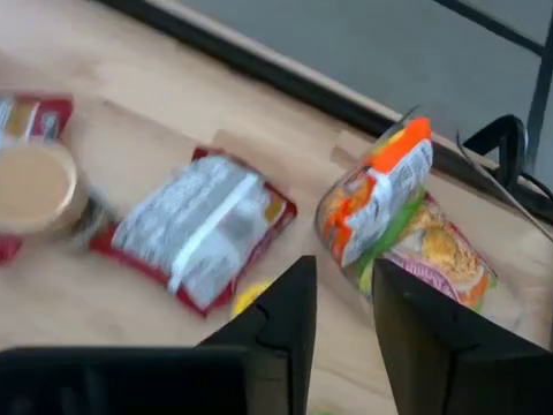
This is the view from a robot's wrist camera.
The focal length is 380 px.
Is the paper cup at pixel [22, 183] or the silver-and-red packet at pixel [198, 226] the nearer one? It's the paper cup.
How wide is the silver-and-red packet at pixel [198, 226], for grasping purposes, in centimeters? 9.8 centimeters, roughly.
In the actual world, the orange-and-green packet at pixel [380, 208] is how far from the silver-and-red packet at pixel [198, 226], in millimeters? The distance is about 143 millimeters.
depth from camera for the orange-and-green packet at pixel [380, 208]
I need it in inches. It's about 10.9 inches away.
